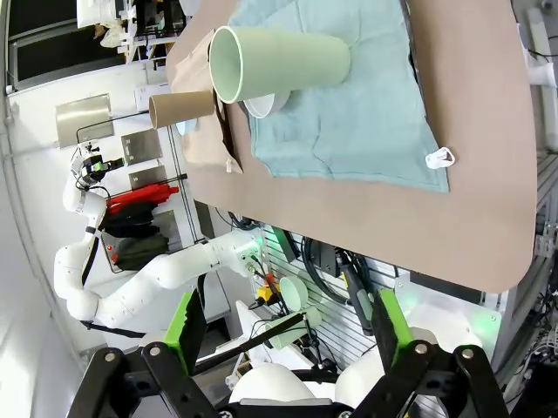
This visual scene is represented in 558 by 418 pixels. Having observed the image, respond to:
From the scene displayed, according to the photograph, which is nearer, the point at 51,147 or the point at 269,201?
the point at 269,201

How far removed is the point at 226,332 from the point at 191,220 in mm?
2407

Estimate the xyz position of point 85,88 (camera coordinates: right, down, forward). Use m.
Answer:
(-2.607, -1.747, 3.402)

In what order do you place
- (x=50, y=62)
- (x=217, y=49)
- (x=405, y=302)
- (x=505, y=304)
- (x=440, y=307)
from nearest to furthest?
(x=217, y=49) < (x=505, y=304) < (x=440, y=307) < (x=405, y=302) < (x=50, y=62)

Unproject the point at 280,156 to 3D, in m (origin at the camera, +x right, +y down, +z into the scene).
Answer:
(0.000, -0.109, 0.542)

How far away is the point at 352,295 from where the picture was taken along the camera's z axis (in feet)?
2.235

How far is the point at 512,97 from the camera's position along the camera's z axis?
217mm

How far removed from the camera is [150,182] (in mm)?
4189

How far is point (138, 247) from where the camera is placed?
13.354 ft

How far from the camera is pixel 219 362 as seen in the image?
72.9 centimetres

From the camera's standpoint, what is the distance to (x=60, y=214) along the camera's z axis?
3.515m

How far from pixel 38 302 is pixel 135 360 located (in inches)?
170.61

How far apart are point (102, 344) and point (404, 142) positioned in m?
5.127

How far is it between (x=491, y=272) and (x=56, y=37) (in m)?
5.034

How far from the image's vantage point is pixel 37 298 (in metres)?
3.048

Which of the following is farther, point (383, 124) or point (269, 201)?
point (269, 201)

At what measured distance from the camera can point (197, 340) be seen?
126 mm

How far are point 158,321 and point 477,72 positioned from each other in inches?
190.95

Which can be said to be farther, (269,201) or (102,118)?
(102,118)

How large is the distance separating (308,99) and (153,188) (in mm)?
4063

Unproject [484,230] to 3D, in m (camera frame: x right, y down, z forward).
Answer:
(0.217, 0.012, 0.287)

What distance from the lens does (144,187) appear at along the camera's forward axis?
4102 mm

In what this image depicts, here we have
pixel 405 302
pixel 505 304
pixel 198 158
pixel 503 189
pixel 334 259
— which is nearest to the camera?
pixel 503 189
